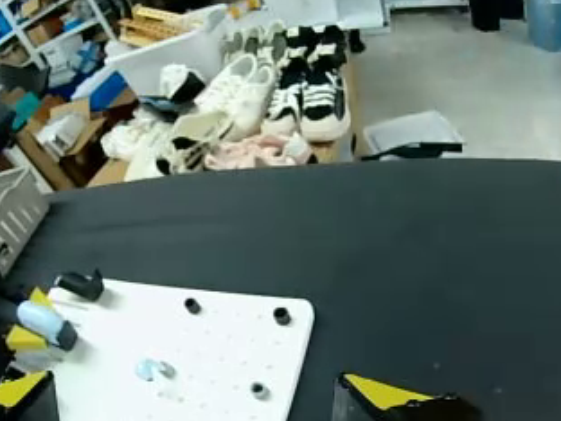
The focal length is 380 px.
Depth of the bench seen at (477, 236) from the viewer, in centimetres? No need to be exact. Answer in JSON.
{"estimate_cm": 30}
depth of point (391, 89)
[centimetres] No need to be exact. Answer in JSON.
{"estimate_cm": 196}
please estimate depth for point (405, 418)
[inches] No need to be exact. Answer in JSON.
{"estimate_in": 3}
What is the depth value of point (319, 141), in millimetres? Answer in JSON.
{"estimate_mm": 852}
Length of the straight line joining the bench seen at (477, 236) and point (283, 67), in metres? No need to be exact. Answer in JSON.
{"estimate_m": 0.92}
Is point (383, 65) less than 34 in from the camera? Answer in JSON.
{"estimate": false}
